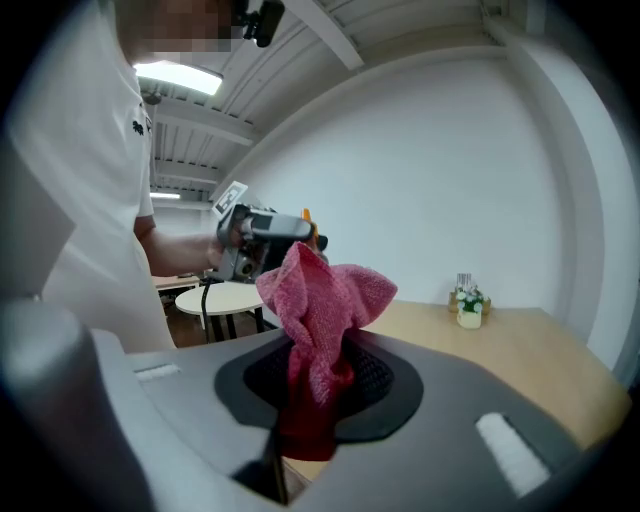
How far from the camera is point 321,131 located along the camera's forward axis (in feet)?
3.96

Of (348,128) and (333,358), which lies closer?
(333,358)

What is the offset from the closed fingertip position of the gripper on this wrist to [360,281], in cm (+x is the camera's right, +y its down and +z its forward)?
(3.6, -3.2, 0.1)

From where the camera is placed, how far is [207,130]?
4.295 ft

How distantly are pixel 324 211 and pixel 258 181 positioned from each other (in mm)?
1273

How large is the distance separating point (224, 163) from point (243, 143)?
4.364ft

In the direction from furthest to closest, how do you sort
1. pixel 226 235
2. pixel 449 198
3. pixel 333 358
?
pixel 449 198, pixel 226 235, pixel 333 358

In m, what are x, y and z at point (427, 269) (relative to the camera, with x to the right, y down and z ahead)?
(0.645, 0.102, 0.808)

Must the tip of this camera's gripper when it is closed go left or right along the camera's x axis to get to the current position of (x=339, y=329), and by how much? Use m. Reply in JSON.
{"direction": "right", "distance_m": 0.018}

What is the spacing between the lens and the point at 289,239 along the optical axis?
0.17 m

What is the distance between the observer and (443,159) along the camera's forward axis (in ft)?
2.24

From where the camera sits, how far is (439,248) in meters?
0.76

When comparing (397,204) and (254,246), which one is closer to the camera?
(254,246)

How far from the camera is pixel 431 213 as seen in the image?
775mm

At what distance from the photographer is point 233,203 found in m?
0.20

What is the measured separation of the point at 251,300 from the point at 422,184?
1410mm

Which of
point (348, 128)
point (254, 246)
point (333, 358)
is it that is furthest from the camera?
point (348, 128)

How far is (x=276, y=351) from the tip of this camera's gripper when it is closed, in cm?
4.1

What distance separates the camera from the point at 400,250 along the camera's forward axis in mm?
904

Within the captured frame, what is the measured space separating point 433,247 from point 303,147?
1.46 metres

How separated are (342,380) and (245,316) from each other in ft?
9.89

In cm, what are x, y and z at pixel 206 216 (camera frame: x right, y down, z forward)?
(-347.6, -109.5, 385.7)

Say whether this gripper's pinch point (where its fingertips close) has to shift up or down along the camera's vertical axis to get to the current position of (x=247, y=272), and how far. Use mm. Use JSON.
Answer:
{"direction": "up", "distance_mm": 23}

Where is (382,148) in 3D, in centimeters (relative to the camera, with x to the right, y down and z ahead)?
(43.2, -74.0, 90.4)

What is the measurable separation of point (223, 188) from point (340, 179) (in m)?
3.05

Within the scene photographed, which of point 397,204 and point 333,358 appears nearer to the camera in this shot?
point 333,358

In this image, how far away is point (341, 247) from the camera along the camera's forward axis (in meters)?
1.16
